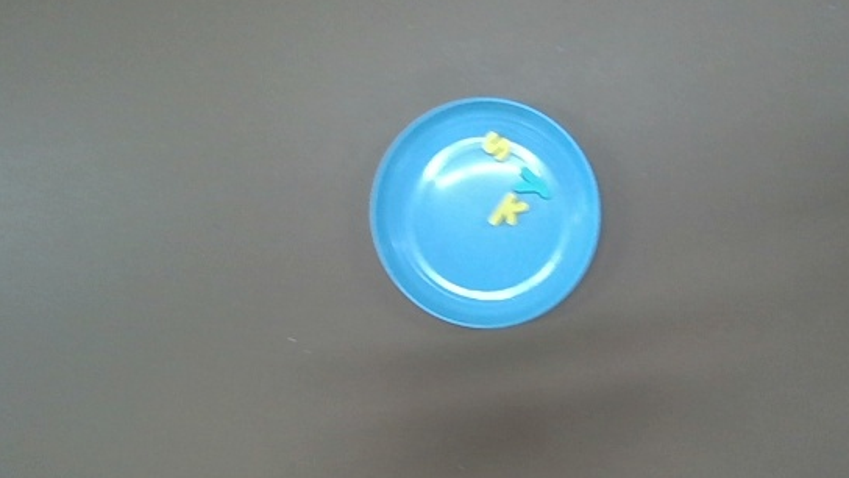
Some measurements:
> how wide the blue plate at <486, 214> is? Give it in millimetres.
198
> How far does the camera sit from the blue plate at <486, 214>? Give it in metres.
0.537
